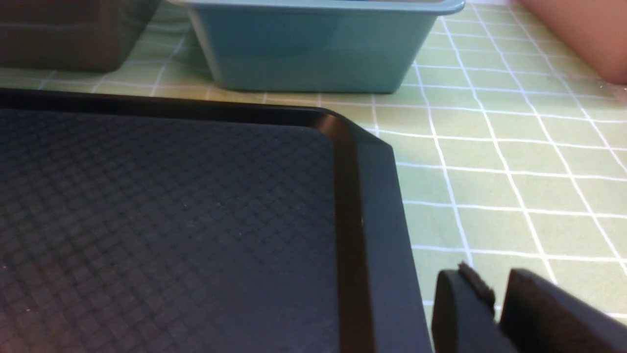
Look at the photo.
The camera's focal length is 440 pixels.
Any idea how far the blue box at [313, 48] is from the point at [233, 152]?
10.4 cm

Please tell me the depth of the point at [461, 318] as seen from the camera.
8.7 cm

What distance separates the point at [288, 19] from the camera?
32.3 cm

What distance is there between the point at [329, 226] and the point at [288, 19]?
15.5 cm

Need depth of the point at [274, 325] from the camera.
23.1 cm

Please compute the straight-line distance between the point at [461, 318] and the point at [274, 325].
16.0 cm

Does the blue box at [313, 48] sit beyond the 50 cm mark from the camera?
no

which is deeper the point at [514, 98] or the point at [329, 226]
the point at [514, 98]

